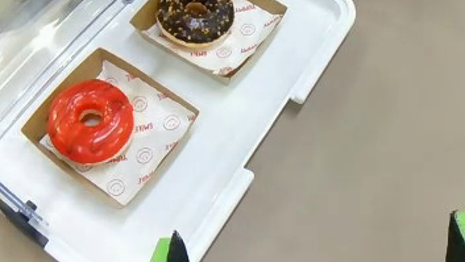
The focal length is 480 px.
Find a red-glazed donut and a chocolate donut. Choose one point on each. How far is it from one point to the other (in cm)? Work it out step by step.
Red-glazed donut: pixel (86, 144), depth ≈ 44.2 cm
Chocolate donut: pixel (194, 15), depth ≈ 54.6 cm
Gap in the image plane ≈ 16.8 cm
Depth gap = 54.6 - 44.2 = 10.4 cm
Total distance = √(gap in the image plane² + depth gap²) = √(16.8² + 10.4²) = 19.8 cm
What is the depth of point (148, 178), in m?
0.457
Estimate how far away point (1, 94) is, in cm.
31.2
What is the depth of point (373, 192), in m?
0.503
